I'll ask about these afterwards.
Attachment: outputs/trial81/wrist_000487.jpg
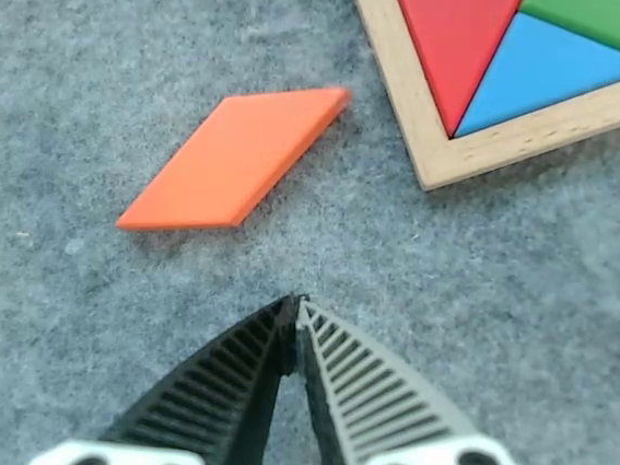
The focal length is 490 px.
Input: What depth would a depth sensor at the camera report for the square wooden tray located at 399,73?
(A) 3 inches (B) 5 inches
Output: (B)
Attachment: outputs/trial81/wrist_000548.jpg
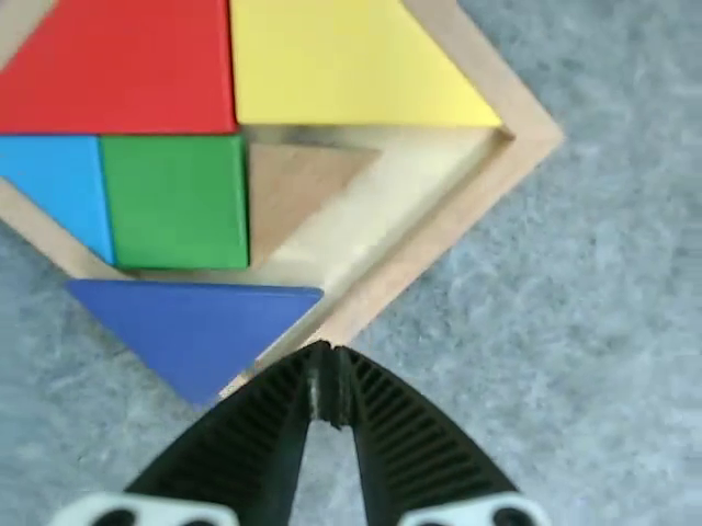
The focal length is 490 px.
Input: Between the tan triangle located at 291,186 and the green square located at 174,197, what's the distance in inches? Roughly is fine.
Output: 1 inch
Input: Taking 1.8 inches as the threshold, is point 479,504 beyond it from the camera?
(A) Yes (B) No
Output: (A)
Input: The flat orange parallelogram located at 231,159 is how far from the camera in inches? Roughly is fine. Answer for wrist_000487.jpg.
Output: 5 inches
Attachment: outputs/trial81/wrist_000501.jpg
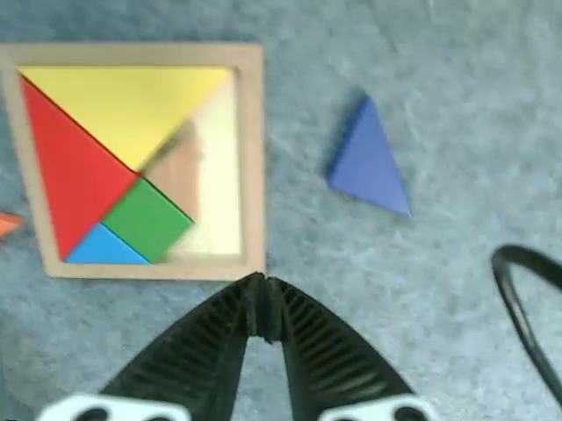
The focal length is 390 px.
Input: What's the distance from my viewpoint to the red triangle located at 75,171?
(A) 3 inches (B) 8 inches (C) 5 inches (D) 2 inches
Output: (B)
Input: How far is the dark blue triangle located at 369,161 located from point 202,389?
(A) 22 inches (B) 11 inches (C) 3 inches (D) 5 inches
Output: (D)
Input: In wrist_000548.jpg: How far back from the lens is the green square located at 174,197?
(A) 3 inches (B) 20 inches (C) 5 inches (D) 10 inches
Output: (C)
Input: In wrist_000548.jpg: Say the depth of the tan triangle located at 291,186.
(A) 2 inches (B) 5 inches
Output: (B)
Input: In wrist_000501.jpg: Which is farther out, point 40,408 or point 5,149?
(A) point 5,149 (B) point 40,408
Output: (B)
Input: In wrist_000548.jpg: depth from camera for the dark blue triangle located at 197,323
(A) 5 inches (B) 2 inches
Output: (A)
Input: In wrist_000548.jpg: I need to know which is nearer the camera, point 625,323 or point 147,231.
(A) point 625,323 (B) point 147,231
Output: (B)
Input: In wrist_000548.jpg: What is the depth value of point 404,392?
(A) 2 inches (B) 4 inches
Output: (B)
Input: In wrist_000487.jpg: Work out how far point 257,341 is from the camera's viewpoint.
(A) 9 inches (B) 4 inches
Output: (B)
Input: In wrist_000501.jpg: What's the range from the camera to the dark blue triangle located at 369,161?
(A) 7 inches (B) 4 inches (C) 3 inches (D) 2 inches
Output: (A)
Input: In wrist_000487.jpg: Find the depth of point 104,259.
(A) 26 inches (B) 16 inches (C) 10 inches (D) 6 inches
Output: (D)
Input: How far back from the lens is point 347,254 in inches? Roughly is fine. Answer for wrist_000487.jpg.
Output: 5 inches
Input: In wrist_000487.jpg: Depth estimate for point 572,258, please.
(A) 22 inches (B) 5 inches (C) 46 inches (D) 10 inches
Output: (B)
